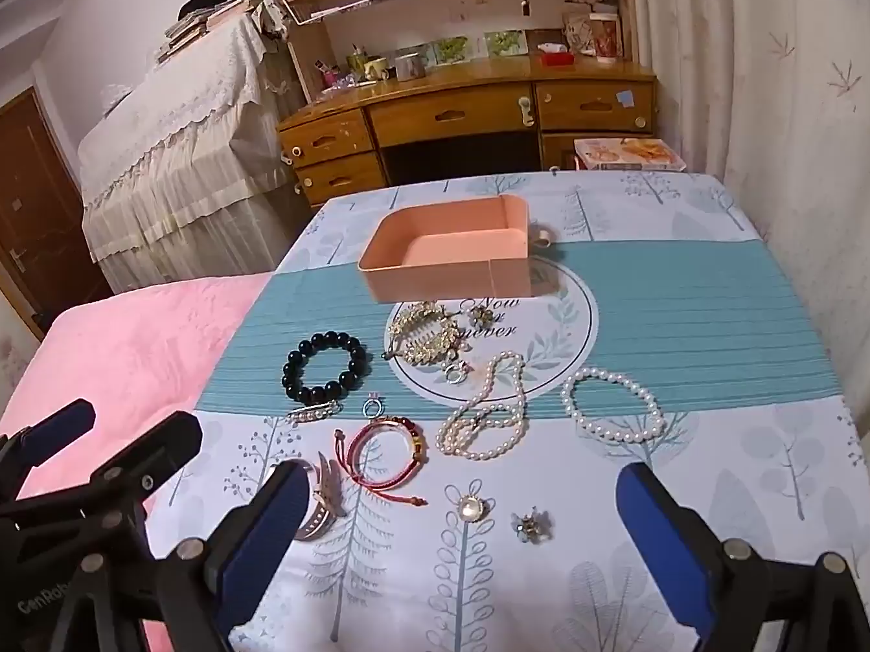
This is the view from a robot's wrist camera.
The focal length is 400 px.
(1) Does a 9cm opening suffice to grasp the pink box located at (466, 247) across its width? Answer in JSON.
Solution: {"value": false}
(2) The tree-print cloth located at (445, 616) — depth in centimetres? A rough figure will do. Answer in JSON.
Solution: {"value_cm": 21}
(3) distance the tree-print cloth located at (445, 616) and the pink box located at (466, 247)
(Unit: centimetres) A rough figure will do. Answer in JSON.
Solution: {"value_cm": 38}
